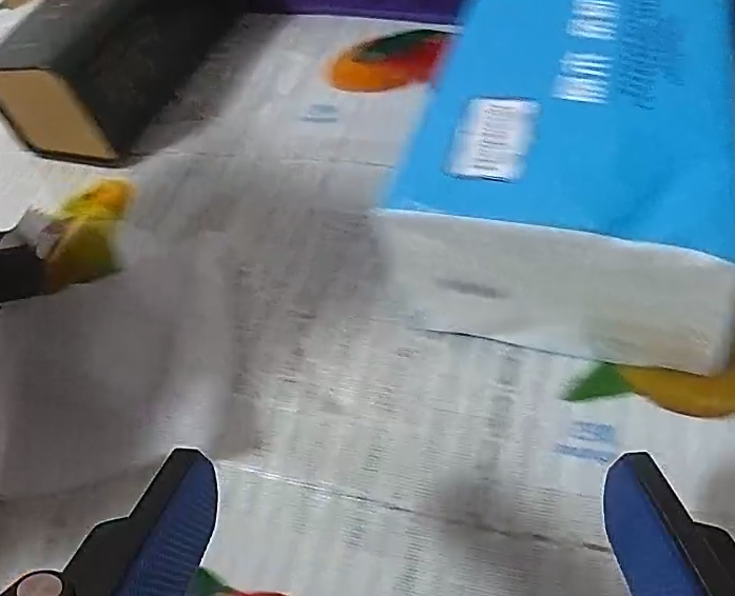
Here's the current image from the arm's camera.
<question>Find the depth of the spot at <430, 284>. Give it in m. Number only.</question>
<answer>0.172</answer>
<question>Give the depth of the spot at <542, 223> relative to the camera. Give it in m. Number only.</question>
<answer>0.138</answer>
<question>depth of the spot at <505, 585>
Give it in m. Number only.</question>
<answer>0.148</answer>
<question>the depth at the spot at <122, 303>? Give it in m. Number only.</question>
<answer>0.231</answer>
<question>Compute the depth of the spot at <625, 91> in camera coordinates. Give it in m. Number only.</question>
<answer>0.150</answer>
